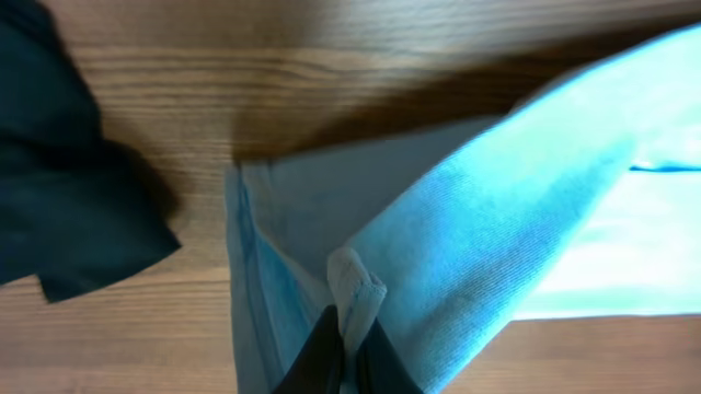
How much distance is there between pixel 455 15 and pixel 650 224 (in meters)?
0.217

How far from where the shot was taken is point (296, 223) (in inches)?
8.90

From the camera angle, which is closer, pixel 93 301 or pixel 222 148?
pixel 222 148

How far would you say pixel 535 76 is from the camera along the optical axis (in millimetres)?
214

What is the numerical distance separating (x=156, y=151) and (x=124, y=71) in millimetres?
50

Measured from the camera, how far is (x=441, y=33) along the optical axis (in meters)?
0.201

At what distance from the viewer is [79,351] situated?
1.056ft

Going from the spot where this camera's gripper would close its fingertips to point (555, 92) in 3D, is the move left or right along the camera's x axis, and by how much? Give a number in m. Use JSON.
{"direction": "right", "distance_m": 0.118}

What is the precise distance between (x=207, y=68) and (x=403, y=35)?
11.5 centimetres

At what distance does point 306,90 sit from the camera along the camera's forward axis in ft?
0.703

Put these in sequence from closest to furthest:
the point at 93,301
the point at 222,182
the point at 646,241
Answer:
the point at 222,182
the point at 646,241
the point at 93,301

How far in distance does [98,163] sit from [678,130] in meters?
0.362

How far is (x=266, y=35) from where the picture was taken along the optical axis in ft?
0.652

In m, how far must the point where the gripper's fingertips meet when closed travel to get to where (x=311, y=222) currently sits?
0.134

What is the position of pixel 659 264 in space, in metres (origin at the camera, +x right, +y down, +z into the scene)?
(0.248, 0.054, 0.284)

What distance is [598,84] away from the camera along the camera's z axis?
7.97 inches

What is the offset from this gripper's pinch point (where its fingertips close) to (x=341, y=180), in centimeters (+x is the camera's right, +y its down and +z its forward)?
(-0.6, -4.5, 13.4)

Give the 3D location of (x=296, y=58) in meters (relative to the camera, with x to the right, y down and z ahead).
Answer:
(-0.032, -0.081, 0.205)

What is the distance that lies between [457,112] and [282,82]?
11.0 centimetres

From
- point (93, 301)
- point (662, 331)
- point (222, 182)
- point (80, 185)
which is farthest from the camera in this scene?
point (662, 331)

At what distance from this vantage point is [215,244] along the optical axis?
268 millimetres

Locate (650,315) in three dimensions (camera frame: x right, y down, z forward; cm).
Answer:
(27.2, 10.8, 32.2)

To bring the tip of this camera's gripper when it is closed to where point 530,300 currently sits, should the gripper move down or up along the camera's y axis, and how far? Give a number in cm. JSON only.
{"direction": "down", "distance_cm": 5.4}

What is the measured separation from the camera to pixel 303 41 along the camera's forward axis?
0.201 meters

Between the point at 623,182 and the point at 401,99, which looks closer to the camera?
the point at 401,99

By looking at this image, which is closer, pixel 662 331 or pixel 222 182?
pixel 222 182

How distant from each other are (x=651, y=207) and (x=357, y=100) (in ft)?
0.746
